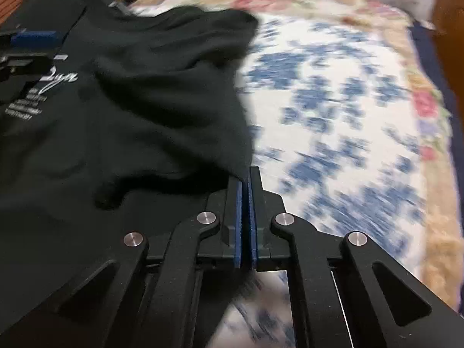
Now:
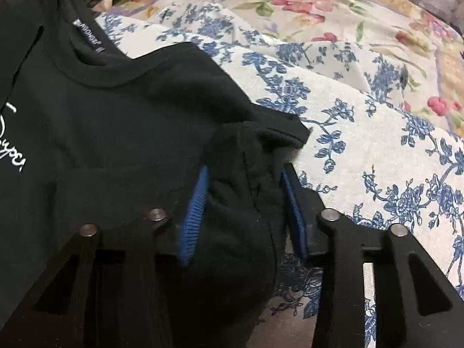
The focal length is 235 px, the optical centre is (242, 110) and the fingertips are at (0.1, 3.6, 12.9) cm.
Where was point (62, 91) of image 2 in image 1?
[111, 35]
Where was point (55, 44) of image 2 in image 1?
[98, 16]
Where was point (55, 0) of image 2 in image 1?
out of view
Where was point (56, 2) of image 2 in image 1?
out of view
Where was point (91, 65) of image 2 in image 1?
[130, 22]
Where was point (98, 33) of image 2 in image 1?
[127, 11]
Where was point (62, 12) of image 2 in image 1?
out of view
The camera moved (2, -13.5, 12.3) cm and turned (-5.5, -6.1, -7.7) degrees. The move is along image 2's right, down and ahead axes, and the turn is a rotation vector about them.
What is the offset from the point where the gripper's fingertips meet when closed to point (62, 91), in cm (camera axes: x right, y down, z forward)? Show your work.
Same point in image 1: (111, 35)
Lens distortion: too large to triangulate
Depth: about 15.5 cm
Right of the camera: about -15.2 cm
Down from the camera: about -1.6 cm
Offset = (right, down, depth) - fingertips = (-15.2, -1.6, 15.5) - (0.1, 3.6, 12.9) = (-15.3, -5.2, 2.6) cm
Between the fingers? no
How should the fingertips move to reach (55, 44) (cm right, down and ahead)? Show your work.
Same point in image 1: (98, 16)
Lens distortion: too large to triangulate
Depth: about 17.4 cm
Right of the camera: about -18.7 cm
Down from the camera: about -6.6 cm
Offset = (right, down, depth) - fingertips = (-18.7, -6.6, 17.4) - (0.1, 3.6, 12.9) = (-18.8, -10.2, 4.5) cm
Between the fingers? no
